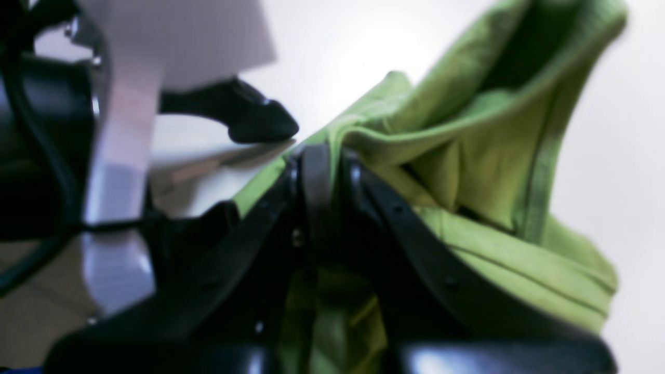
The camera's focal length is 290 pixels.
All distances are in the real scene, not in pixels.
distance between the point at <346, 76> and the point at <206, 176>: 4 inches
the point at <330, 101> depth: 7 inches
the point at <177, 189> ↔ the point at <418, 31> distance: 7 inches
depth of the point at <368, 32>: 8 inches
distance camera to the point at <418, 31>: 8 inches
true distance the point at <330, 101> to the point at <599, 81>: 7 inches
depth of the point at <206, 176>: 7 inches
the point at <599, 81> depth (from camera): 8 inches
